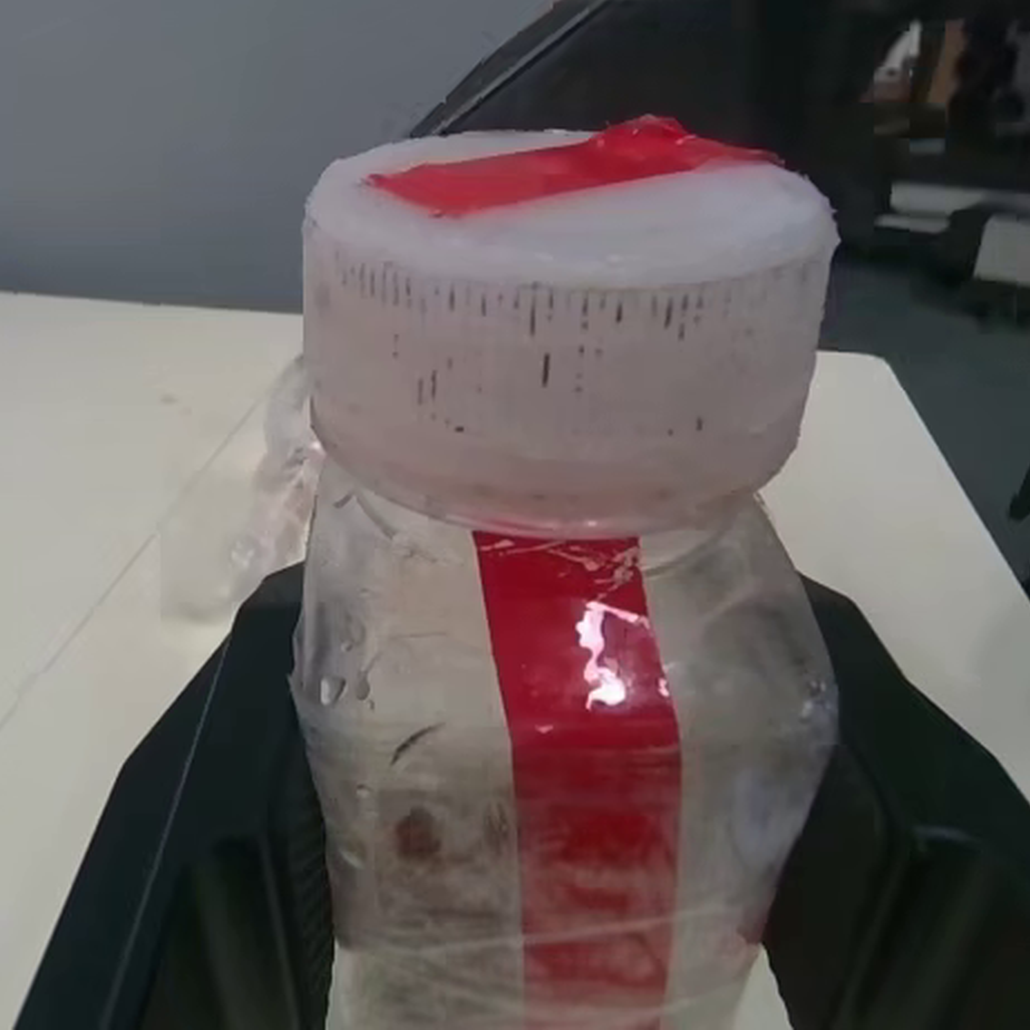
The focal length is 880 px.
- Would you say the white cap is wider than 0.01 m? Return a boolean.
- True
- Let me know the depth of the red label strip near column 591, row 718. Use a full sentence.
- In this image, the depth of the red label strip near column 591, row 718 is roughly 0.058 m.
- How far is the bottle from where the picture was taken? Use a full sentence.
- The estimated depth of the bottle from the camera is 0.059 m.
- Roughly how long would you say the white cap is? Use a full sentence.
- From one end to the other, the white cap is roughly 0.036 m.
